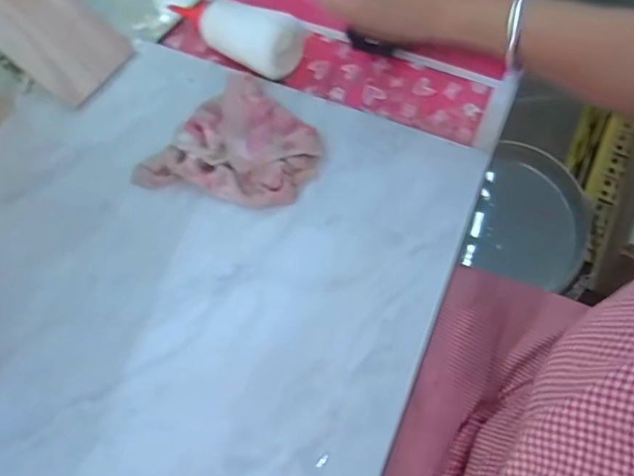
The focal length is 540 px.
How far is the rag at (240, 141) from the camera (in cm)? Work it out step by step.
Edges: (139, 186), (252, 77)
Physical size ~ 14.8 cm
Size in pixels = sqrt((252 - 139)**2 + (186 - 77)**2) = 157 px
Distance from the camera = focal length * physical size / size in pixels = 540 * 14.8 / 157 = 50.9 cm
